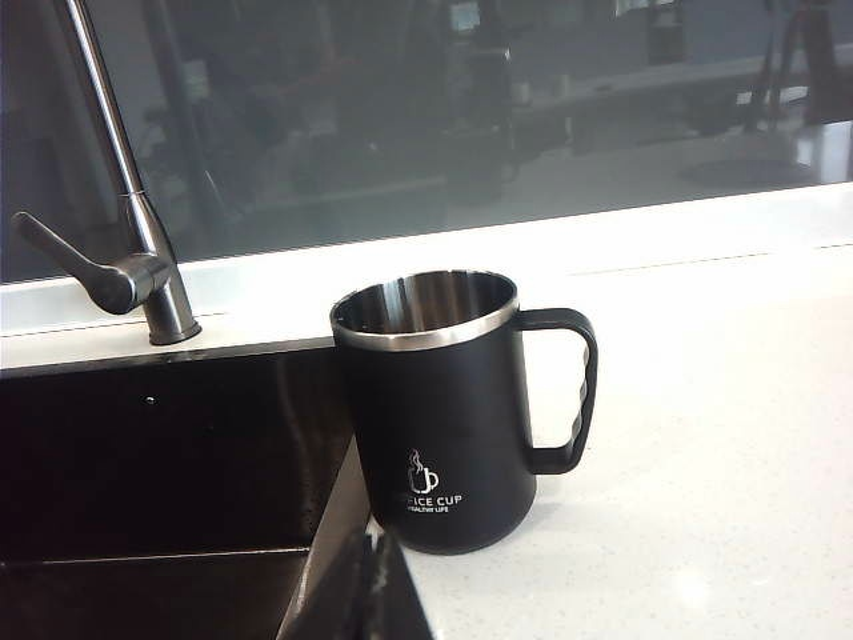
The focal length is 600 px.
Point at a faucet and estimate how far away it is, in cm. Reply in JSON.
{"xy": [149, 235], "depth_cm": 56.2}
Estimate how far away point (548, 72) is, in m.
0.552
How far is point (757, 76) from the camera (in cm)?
53.8
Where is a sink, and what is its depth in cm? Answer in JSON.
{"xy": [145, 455], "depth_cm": 54.9}
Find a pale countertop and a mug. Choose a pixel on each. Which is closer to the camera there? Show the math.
Pale countertop: pixel (695, 442), depth ~ 32.6 cm
Mug: pixel (447, 415), depth ~ 24.3 cm
Depths: 24.3 < 32.6
Closer to the camera: mug
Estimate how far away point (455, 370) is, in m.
0.236
